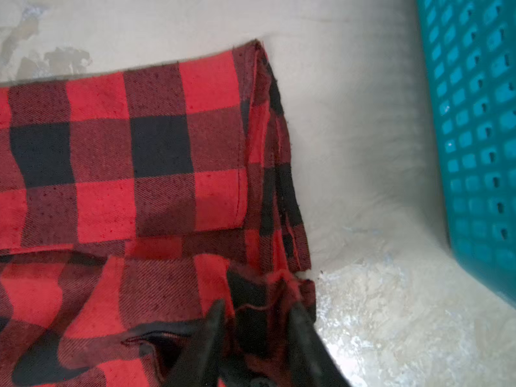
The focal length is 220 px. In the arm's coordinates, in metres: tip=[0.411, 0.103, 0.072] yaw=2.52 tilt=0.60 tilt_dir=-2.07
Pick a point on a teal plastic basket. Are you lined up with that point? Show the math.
Teal plastic basket: pixel (502, 134)
Where the gripper would land if it went straight down: (260, 282)
Gap right in the picture ~ 0.104 m
Gap up in the picture ~ 0.071 m
Picture right, in the arm's axes = (cos(yaw), sin(yaw)) = (cos(2.52), sin(2.52)) = (-0.813, 0.582)
Picture up, in the arm's axes = (-sin(yaw), cos(yaw)) = (-0.582, -0.813)
Move = gap right * picture right + gap up * picture up = 0.104 * (-0.813, 0.582) + 0.071 * (-0.582, -0.813) = (-0.126, 0.003) m
New position = tip + move = (0.411, 0.103) + (-0.126, 0.003) = (0.285, 0.106) m
Length of the move = sqrt((-0.126)**2 + 0.003**2) = 0.126 m
Lined up (within 0.02 m)? 0.126 >= 0.02, so no
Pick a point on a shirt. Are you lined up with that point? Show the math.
Shirt: pixel (100, 151)
Where the gripper would land if it went straight down: (260, 282)
Gap right in the picture ~ -0.102 m
Gap up in the picture ~ 0.081 m
Picture right, in the arm's axes = (cos(yaw), sin(yaw)) = (cos(2.52), sin(2.52)) = (-0.813, 0.582)
Picture up, in the arm's axes = (-sin(yaw), cos(yaw)) = (-0.582, -0.813)
Move = gap right * picture right + gap up * picture up = -0.102 * (-0.813, 0.582) + 0.081 * (-0.582, -0.813) = (0.036, -0.125) m
New position = tip + move = (0.411, 0.103) + (0.036, -0.125) = (0.447, -0.022) m
Length of the move = sqrt(0.036**2 + (-0.125)**2) = 0.130 m
Lined up (within 0.02 m)? 0.130 >= 0.02, so no
